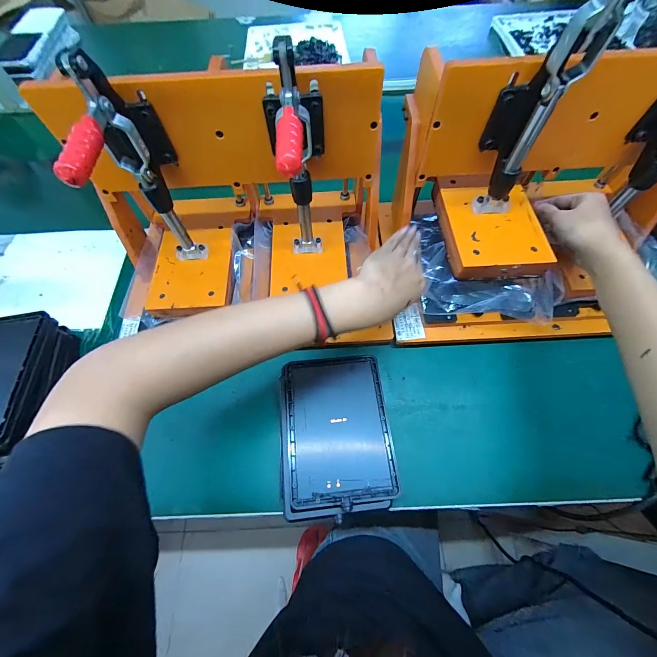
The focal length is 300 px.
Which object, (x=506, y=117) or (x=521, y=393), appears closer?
(x=506, y=117)

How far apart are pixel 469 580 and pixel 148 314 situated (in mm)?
811

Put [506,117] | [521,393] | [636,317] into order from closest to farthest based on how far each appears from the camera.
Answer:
[636,317], [506,117], [521,393]

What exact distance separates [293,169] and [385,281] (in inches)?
5.30

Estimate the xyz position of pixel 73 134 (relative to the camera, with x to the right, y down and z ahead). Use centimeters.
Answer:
(-19.3, -14.7, 22.8)

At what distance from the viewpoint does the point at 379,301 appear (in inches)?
11.51

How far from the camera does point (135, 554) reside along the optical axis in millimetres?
169

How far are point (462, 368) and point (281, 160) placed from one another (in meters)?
0.335

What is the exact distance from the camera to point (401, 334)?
40.8cm

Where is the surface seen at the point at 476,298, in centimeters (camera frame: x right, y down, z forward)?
(18.7, -3.8, 38.3)

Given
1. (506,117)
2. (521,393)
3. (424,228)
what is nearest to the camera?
(506,117)

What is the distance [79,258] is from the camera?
0.501m

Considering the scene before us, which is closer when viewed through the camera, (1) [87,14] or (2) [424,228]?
(2) [424,228]

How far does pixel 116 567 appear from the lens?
15.8 centimetres

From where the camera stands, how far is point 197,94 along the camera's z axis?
12.00 inches

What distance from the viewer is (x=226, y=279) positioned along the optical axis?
1.338 ft

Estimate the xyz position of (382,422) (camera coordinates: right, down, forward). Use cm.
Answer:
(6.4, 11.1, 35.8)

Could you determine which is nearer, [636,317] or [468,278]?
[636,317]

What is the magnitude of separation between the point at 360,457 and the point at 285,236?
30.6 centimetres

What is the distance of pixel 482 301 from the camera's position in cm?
38.6

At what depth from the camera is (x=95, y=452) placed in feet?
0.594

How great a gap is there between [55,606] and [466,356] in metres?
0.423

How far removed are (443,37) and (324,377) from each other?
1051 mm
